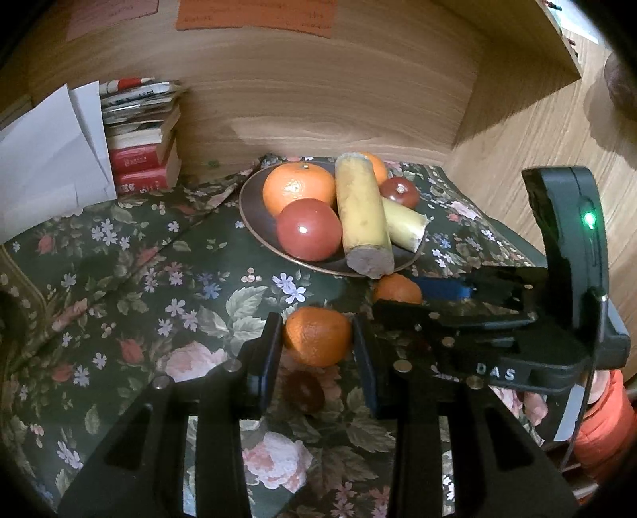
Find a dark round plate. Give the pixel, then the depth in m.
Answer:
(255, 215), 0.213 m

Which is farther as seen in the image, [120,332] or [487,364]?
[120,332]

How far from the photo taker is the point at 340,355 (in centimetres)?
10.7

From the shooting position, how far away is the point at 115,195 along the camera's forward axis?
0.184 metres

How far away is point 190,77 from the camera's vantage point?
0.215 metres

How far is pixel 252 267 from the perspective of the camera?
0.189m

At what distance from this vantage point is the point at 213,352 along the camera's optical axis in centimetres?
13.7

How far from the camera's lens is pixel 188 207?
0.699 ft

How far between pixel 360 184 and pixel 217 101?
23.4 cm

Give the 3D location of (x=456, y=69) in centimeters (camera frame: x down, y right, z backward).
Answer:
(-34.5, 25.2, -29.3)

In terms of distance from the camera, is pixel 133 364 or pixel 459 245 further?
pixel 459 245

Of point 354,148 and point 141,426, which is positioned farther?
point 354,148

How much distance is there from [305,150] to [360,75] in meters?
0.149

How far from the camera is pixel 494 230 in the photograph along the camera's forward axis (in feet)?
1.103

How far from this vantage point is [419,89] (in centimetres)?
32.2

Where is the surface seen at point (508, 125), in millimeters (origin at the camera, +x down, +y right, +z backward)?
(-236, 339, -289)

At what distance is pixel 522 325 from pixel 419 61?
1.331 feet

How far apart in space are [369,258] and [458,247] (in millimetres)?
177
